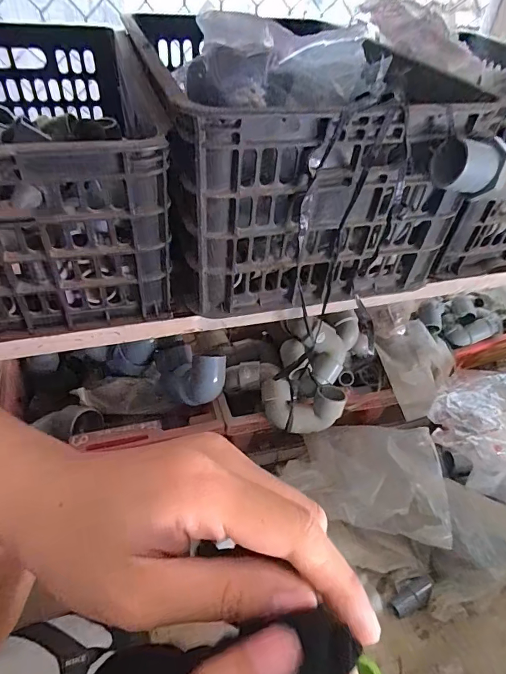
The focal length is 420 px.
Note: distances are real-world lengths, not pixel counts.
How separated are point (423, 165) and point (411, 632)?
0.623 m

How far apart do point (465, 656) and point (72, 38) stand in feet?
3.370

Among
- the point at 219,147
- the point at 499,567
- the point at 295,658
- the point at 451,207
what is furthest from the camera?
the point at 499,567

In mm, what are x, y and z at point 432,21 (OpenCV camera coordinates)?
(217, -379, 548)

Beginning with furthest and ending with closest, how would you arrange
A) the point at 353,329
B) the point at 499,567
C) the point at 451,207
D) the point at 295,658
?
the point at 353,329 → the point at 499,567 → the point at 451,207 → the point at 295,658

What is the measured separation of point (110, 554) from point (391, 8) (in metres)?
0.709

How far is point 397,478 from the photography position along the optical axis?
628mm

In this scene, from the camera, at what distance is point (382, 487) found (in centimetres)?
62.5

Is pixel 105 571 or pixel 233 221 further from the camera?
pixel 233 221

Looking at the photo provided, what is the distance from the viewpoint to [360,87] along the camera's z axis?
427 millimetres

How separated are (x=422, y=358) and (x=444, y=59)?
431mm

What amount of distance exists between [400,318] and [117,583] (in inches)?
28.18

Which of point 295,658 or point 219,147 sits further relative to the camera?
point 219,147

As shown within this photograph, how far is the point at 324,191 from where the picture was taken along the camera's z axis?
0.406 metres

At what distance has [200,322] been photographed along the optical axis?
18.39 inches

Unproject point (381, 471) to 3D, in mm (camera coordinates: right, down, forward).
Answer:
(201, 213, 646)

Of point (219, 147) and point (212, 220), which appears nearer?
point (219, 147)

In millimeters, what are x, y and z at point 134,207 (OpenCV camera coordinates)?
(-102, -109, 368)

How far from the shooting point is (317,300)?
1.626 ft

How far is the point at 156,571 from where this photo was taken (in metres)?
0.130

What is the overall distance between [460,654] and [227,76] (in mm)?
778

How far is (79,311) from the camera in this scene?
17.01 inches

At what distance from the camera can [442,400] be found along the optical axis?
0.696 meters
